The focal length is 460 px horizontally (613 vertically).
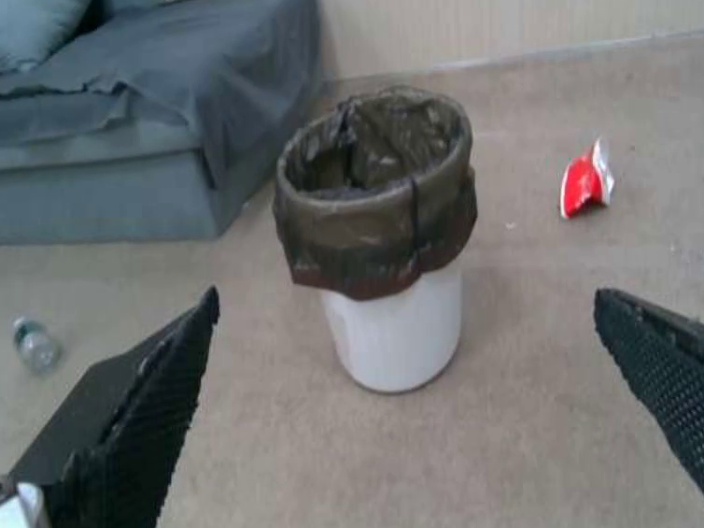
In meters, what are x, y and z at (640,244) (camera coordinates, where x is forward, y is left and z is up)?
(0.757, -0.489, 0.025)

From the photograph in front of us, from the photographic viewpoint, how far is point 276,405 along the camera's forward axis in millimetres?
677

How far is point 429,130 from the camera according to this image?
0.64 metres

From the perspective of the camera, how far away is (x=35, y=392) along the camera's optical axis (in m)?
0.83

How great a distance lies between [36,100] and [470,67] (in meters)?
1.21

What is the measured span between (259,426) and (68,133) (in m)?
0.76

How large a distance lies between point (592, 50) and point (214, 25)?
3.636 ft

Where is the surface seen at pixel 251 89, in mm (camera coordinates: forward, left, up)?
(1119, 243, 315)

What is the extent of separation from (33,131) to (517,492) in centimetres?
117.3

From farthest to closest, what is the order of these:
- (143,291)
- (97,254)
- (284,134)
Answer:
(284,134), (97,254), (143,291)

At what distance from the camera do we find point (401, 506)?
20.72 inches

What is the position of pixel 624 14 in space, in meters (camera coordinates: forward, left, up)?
(1.361, -0.820, 0.563)

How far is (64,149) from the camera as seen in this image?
109.6 cm

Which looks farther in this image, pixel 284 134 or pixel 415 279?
pixel 284 134

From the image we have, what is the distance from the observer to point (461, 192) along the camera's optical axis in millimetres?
533

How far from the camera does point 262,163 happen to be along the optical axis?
129.8 cm

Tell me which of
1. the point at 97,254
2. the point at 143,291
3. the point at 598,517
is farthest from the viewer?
the point at 97,254

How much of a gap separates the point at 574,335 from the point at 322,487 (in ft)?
1.29

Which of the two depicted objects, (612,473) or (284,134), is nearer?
(612,473)

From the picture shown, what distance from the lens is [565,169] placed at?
0.96 metres

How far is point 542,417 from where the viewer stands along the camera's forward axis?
0.57 meters

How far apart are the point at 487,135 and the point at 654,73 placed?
1.607ft

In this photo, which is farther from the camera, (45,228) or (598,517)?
(45,228)
